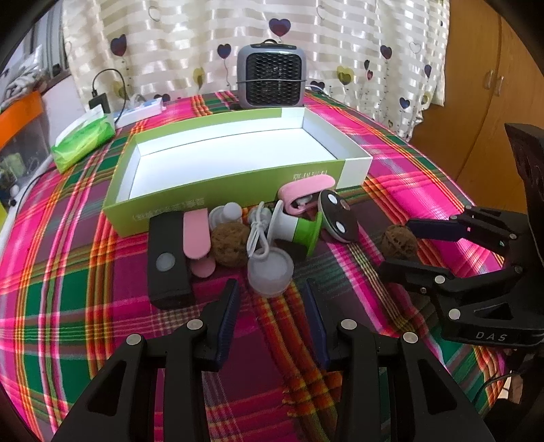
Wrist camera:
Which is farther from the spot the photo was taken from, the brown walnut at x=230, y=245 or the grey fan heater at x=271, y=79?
grey fan heater
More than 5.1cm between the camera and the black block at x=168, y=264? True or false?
true
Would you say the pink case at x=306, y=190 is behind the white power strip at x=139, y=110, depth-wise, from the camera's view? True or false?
false
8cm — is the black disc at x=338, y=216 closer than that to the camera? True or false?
false
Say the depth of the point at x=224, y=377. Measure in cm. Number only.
9.2
